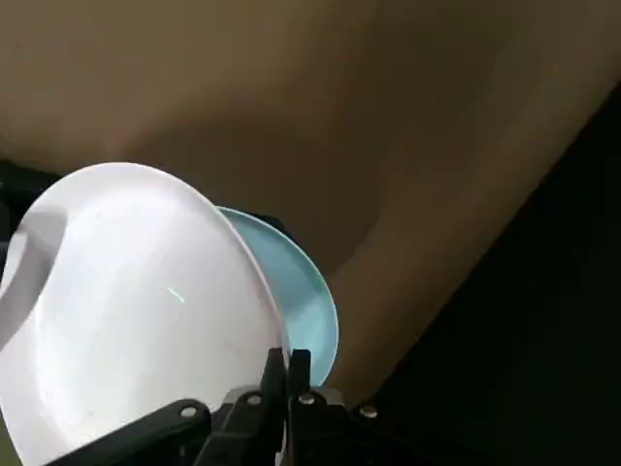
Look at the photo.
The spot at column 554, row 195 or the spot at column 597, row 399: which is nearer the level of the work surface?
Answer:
spot at column 554, row 195
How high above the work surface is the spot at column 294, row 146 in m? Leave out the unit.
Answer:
0.000
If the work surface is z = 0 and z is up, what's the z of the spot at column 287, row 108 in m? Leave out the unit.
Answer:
0.000
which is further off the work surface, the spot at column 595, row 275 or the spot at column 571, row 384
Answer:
spot at column 571, row 384
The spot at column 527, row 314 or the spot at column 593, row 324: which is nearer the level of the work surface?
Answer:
spot at column 527, row 314
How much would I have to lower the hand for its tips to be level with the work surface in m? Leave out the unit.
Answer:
0.177
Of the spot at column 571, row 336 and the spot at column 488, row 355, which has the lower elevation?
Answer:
spot at column 488, row 355
